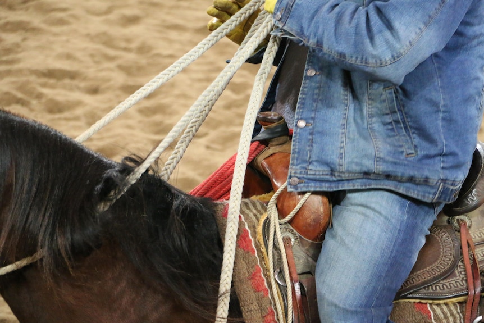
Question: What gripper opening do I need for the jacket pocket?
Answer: About 3 centimetres.

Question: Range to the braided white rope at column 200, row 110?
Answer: About 142 centimetres.

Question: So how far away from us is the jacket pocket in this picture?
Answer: About 137 centimetres.

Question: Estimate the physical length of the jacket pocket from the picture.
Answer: About 15 centimetres.

